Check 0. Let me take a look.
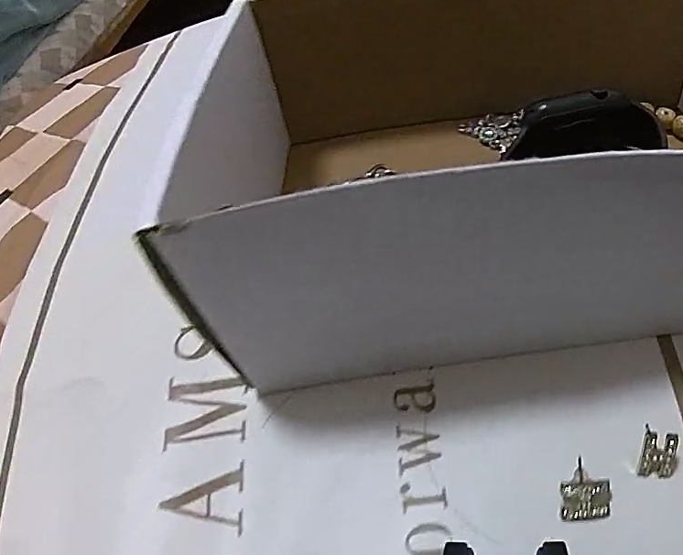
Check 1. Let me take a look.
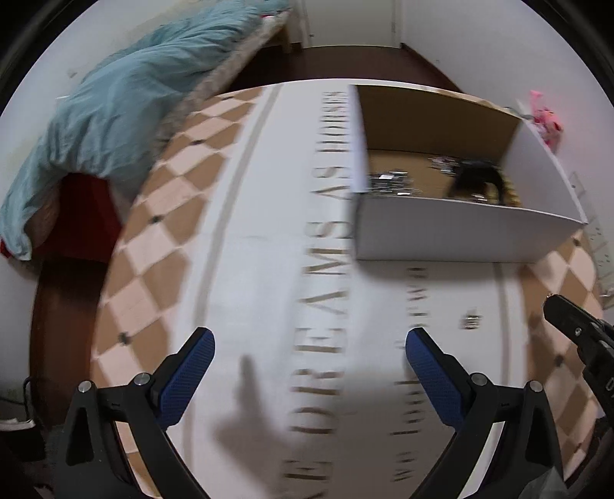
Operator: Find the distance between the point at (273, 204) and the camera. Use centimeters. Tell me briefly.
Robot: It's roughly 18.8 centimeters from the lens.
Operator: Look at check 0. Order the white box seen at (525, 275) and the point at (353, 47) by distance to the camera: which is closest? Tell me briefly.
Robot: The white box seen at (525, 275) is closer to the camera.
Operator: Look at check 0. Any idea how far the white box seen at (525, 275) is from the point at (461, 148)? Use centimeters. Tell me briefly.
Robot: ~10.1 centimeters
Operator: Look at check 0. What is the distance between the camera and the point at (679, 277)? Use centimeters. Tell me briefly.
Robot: 12.3 centimeters, roughly.
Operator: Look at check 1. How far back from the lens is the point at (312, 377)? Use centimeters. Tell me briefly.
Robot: Roughly 13.2 centimeters from the viewpoint.
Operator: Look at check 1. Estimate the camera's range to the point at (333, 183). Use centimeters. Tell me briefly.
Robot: Its depth is about 19.0 centimeters.
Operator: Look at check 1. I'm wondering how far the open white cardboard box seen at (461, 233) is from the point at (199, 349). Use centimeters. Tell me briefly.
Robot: My estimate is 14.9 centimeters.
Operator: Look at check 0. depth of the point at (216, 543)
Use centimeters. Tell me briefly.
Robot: Approximately 13.7 centimeters.
